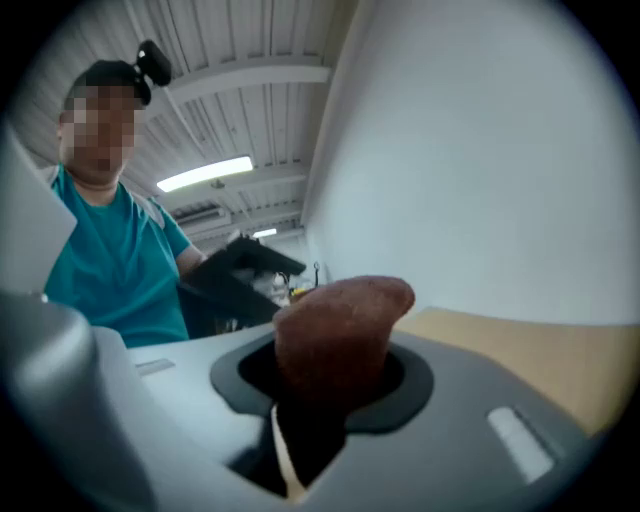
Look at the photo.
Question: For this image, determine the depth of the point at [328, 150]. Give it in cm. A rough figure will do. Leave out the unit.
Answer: 166

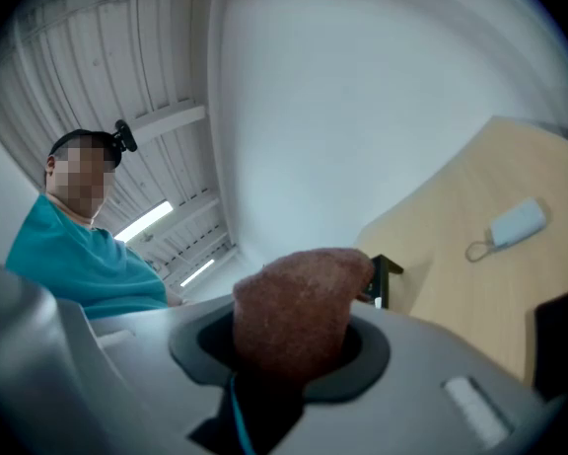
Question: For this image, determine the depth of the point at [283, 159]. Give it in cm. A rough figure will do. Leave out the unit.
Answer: 119

